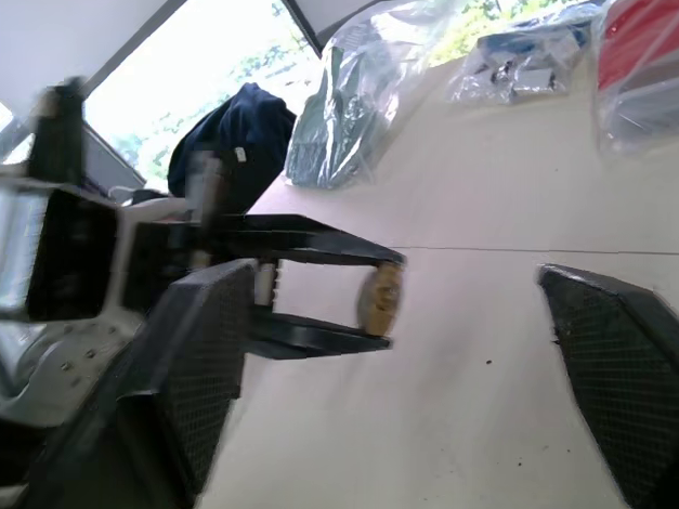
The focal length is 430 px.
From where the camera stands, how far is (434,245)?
0.364 metres

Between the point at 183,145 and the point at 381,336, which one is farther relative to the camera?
the point at 183,145

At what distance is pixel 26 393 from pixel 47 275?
0.379 ft

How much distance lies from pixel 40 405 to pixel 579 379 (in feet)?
0.726

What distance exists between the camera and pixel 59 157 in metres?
0.136

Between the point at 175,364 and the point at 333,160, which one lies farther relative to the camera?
the point at 333,160

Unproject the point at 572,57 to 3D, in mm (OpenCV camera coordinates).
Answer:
(227, -192, 416)

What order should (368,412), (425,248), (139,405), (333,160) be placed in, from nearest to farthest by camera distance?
(139,405) → (368,412) → (425,248) → (333,160)

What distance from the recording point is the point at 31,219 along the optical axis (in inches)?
4.24

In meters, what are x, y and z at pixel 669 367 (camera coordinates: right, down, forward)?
(0.048, 0.016, 0.062)

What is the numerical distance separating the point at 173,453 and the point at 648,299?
0.081 meters

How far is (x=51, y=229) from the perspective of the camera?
0.367ft

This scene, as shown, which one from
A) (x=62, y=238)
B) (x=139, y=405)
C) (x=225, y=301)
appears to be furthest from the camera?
(x=62, y=238)

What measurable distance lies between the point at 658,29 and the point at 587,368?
33.0 centimetres

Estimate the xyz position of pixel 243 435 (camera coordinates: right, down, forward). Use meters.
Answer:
(-0.078, 0.147, 0.345)

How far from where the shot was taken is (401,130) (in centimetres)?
54.8

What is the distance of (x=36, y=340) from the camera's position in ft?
0.603

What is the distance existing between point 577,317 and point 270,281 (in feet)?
0.387

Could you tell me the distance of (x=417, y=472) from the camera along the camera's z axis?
0.778 feet

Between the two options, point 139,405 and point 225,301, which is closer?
point 139,405

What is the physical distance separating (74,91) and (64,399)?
0.465 ft

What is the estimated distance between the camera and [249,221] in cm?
16.5

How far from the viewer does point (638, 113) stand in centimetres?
29.4
